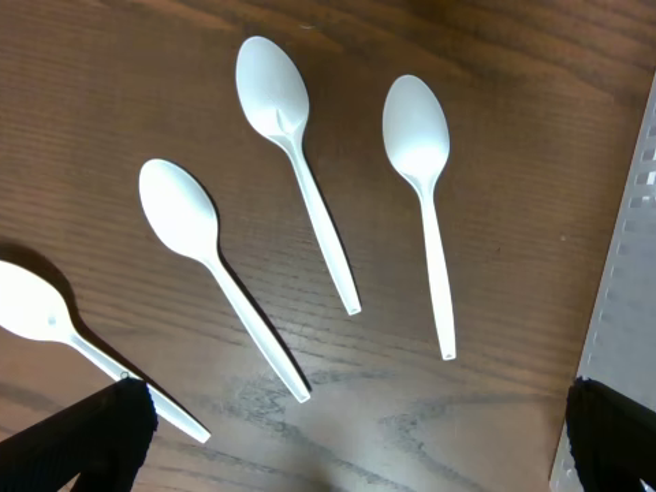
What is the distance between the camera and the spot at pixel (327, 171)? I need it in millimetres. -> Roughly 260 mm.
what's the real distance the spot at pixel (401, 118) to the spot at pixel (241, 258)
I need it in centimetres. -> Roughly 12.4 cm.
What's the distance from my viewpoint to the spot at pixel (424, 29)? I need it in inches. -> Roughly 9.8 in.
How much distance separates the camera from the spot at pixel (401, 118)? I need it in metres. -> Roughly 0.251 m.
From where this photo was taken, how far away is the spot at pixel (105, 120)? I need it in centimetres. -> Roughly 26.2 cm.
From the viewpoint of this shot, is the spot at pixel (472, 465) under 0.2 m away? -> No.
